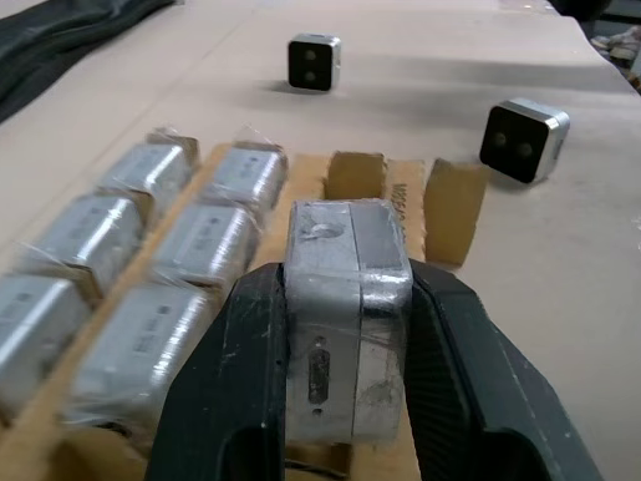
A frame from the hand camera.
Input: Check which of the spot at pixel (x=16, y=320) and the spot at pixel (x=474, y=209) is farther from the camera. Format: JSON
Output: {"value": "spot at pixel (x=474, y=209)"}
Input: Check which of the spot at pixel (x=249, y=211) and the spot at pixel (x=82, y=328) is farther from the camera. Format: JSON
Output: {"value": "spot at pixel (x=249, y=211)"}
Input: Check which of the spot at pixel (x=161, y=433) and the spot at pixel (x=489, y=273) is farther from the camera. Format: JSON
Output: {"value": "spot at pixel (x=489, y=273)"}
Input: Depth of the spot at pixel (x=431, y=288) from the viewer? [cm] A rough figure will do. Format: JSON
Output: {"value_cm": 8}
Input: Estimate the real-world distance between the spot at pixel (x=249, y=211) and the spot at pixel (x=431, y=288). [cm] A rough figure will do. Format: JSON
Output: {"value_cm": 11}
